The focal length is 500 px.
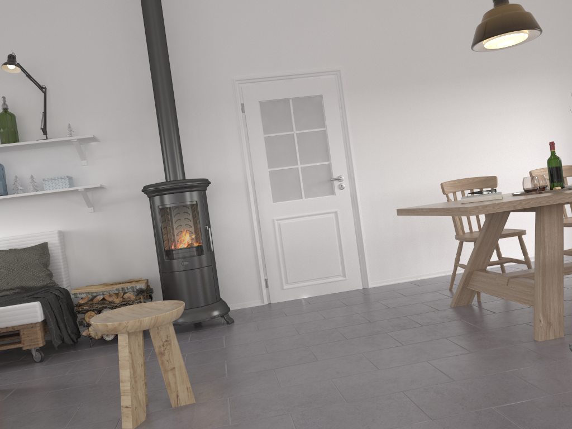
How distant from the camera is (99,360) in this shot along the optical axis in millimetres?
3366

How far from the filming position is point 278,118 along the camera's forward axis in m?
4.58

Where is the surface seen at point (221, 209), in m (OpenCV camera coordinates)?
(-0.58, -0.05, 4.48)

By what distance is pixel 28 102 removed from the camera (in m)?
4.25

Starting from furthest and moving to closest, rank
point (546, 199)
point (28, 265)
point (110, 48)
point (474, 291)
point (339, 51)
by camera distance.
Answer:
1. point (339, 51)
2. point (110, 48)
3. point (28, 265)
4. point (474, 291)
5. point (546, 199)

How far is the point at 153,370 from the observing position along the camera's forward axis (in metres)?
2.99

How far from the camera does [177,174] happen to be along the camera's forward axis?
3991 millimetres

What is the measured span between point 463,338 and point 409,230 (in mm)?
2026

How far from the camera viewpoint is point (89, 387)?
2819 mm

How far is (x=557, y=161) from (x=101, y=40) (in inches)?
147

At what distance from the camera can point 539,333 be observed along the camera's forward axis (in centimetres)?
260

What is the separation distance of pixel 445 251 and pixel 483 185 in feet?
3.06

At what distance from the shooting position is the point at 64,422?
235 cm

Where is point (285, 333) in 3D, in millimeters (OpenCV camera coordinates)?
(-2, 822, 3416)

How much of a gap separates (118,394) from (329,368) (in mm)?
1136

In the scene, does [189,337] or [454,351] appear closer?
[454,351]

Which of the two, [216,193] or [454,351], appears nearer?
[454,351]

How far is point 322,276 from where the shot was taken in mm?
4616

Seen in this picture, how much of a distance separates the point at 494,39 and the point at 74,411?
124 inches

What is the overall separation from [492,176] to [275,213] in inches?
74.0

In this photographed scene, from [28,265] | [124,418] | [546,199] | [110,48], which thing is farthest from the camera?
[110,48]

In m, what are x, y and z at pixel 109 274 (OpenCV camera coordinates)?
(-1.55, 0.53, 4.34)

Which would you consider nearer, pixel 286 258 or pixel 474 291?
pixel 474 291
